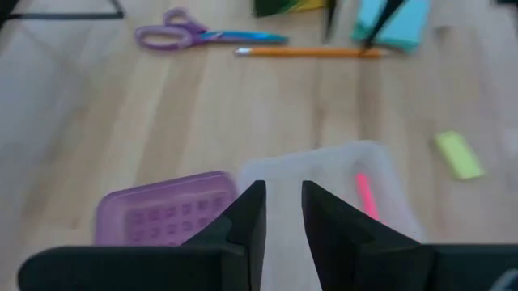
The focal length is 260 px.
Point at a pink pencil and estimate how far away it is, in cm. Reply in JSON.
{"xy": [360, 177], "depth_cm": 25.6}
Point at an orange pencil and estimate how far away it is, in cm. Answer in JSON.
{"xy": [260, 52], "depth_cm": 33.1}
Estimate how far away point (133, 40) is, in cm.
36.4
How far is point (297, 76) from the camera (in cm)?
31.3
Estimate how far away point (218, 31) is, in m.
0.343
